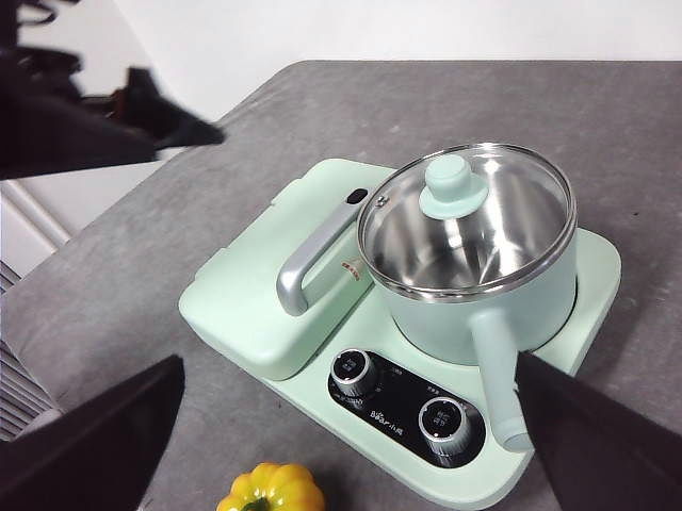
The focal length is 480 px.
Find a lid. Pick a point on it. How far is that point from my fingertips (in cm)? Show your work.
Where the fingertips would meet: pixel (353, 369), depth ≈ 12.3 cm
Lid: pixel (470, 220), depth ≈ 36.2 cm
Forward = object depth - fingertip depth = 36.2 - 12.3 = 23.9 cm
Right of the fingertips ≈ 9.0 cm
Down from the fingertips ≈ -5.5 cm
Straight-line distance = √(forward² + right² + down²) = √(23.9² + 9.0² + (-5.5)²) = 26.1 cm
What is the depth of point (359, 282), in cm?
44.1
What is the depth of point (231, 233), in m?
0.70
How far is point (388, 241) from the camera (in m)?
0.39
